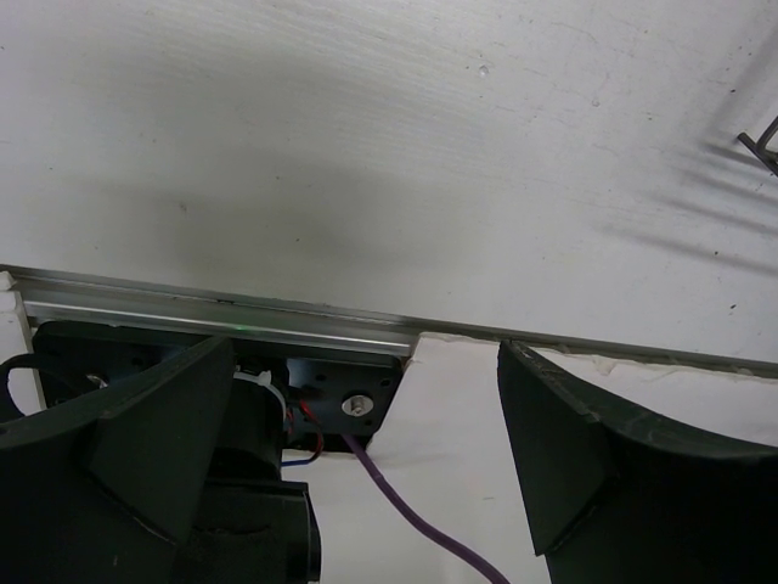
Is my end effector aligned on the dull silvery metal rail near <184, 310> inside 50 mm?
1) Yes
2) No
2

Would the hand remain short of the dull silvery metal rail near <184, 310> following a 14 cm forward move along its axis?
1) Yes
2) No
2

